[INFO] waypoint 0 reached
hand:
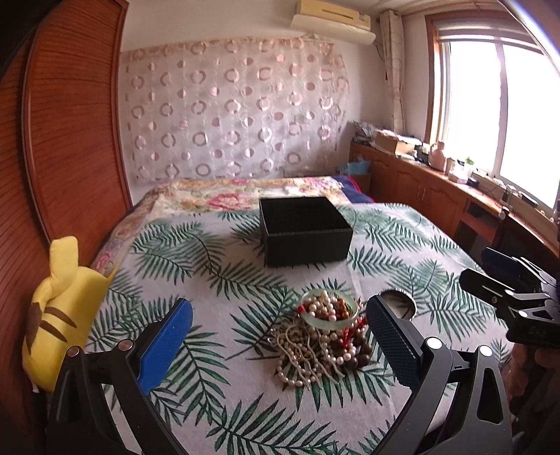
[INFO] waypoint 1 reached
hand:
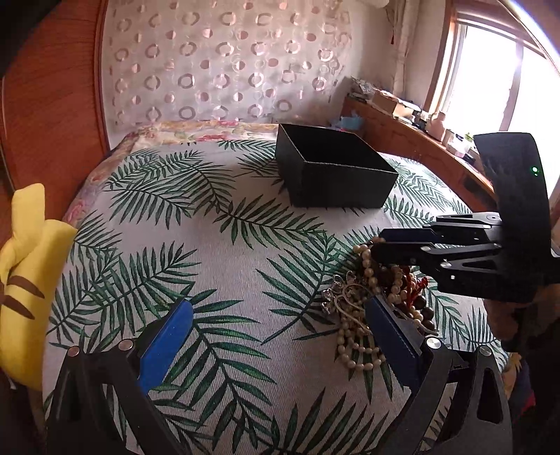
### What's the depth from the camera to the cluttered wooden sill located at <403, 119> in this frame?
About 1.39 metres.

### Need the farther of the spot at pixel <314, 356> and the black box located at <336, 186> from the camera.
The black box located at <336, 186>.

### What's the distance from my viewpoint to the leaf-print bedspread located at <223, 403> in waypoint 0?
About 0.15 metres.

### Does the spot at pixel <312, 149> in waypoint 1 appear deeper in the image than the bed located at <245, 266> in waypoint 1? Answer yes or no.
Yes.

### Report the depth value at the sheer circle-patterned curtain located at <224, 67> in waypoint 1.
About 1.42 metres.

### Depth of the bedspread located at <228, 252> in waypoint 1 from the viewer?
About 0.18 metres.

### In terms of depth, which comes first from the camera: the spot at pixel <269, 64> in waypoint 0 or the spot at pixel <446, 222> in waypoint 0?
The spot at pixel <446, 222> in waypoint 0.

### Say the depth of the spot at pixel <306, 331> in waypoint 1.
About 0.14 metres.

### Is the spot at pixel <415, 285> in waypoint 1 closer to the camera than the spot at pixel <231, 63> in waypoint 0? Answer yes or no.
Yes.

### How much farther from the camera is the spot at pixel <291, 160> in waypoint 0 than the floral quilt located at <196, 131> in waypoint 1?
1.07 metres.

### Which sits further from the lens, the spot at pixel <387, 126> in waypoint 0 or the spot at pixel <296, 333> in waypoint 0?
The spot at pixel <387, 126> in waypoint 0.

